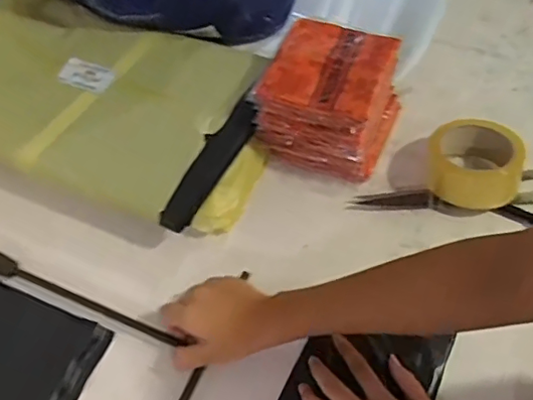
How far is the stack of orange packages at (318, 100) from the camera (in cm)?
68.1
